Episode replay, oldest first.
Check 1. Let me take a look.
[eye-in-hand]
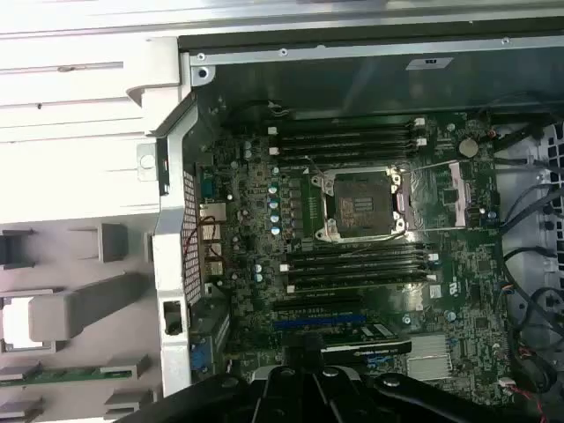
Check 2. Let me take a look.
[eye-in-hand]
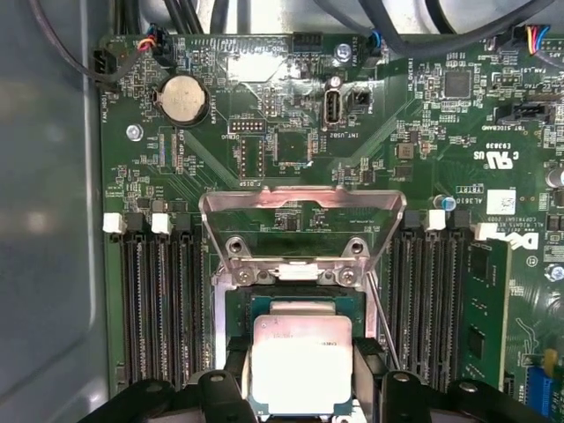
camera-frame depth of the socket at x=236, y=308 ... 16.4 centimeters
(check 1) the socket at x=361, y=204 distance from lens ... 35.8 centimeters
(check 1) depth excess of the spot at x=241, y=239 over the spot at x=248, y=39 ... 14.6 centimeters
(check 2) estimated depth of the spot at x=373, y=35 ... 13.8 centimeters
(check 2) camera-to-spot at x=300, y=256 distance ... 16.2 centimeters
